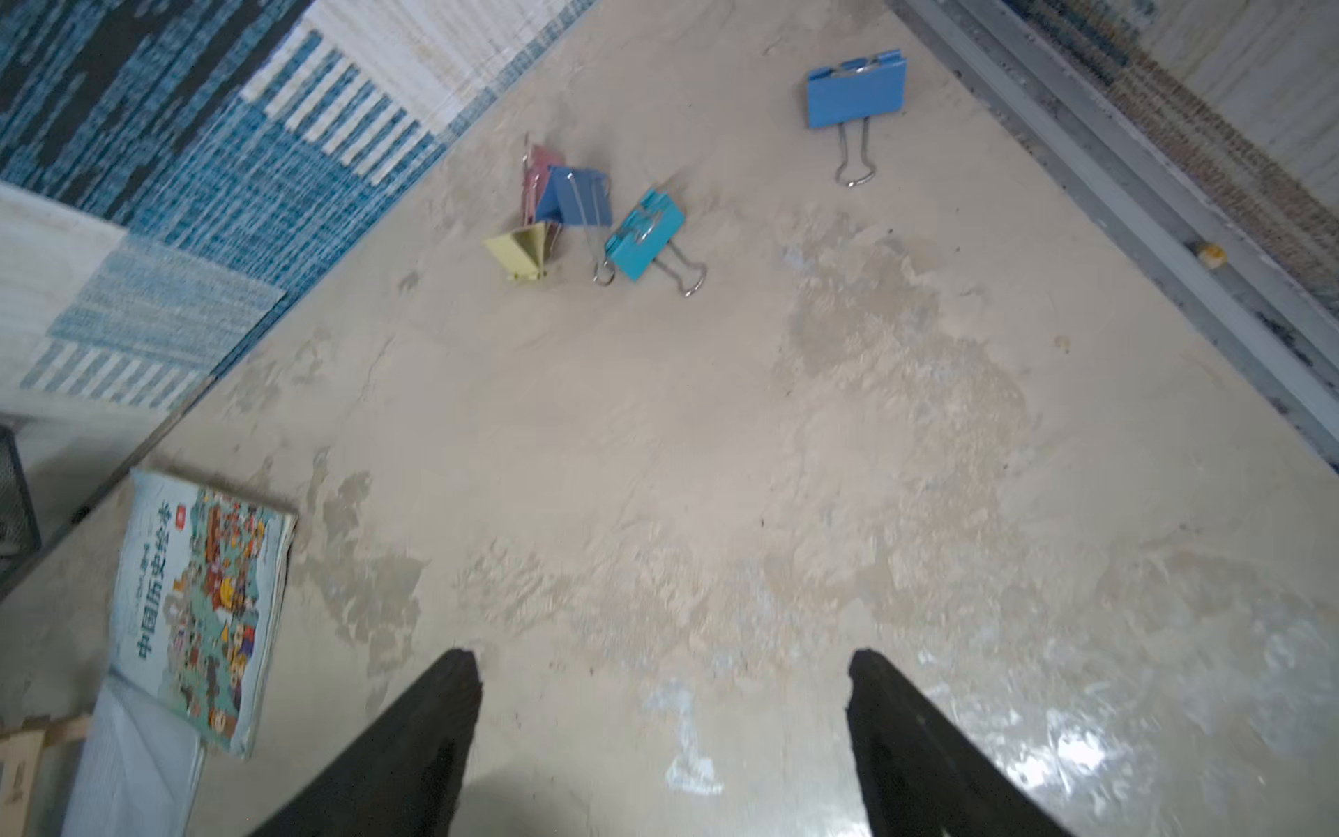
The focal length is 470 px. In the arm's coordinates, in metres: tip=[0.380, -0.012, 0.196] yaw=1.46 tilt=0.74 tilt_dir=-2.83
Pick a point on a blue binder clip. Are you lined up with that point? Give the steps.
Blue binder clip: at (858, 88)
Where the gripper would land if lowered vertically: (781, 577)
Error right in the picture: about 0.058 m
Error up in the picture: about 0.250 m
Picture right, in the arm's axes = (cos(yaw), sin(yaw)) = (cos(1.46), sin(1.46)) = (0.111, 0.994)
Picture up, in the arm's axes = (-sin(yaw), cos(yaw)) = (-0.994, 0.111)
Move = error right * picture right + error up * picture up = 0.058 * (0.111, 0.994) + 0.250 * (-0.994, 0.111) = (-0.242, 0.085) m
Target = tip + move = (0.380, -0.012) + (-0.242, 0.085) = (0.138, 0.073) m
Length of the move = sqrt((-0.242)^2 + 0.085^2) = 0.256 m
Lined up (within 0.02 m)? 0.256 >= 0.02, so no
